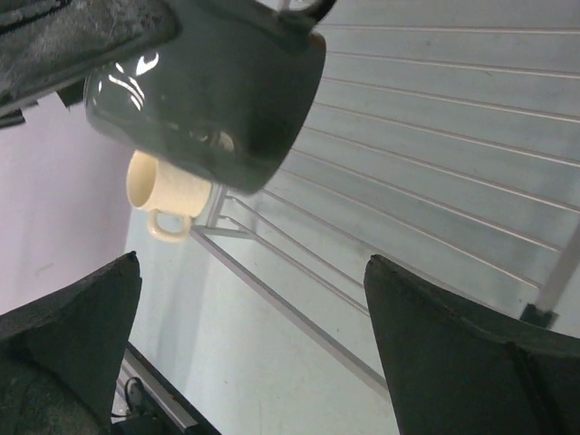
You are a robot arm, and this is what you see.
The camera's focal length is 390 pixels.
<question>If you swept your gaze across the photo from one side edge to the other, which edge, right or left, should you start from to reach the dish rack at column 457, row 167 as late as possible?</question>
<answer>Left.</answer>
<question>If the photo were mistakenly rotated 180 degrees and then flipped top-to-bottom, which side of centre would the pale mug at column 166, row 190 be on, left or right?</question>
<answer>Right.</answer>
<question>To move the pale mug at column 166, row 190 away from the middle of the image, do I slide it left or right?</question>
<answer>Left.</answer>
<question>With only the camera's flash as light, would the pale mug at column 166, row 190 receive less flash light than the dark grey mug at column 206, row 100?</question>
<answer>Yes.</answer>
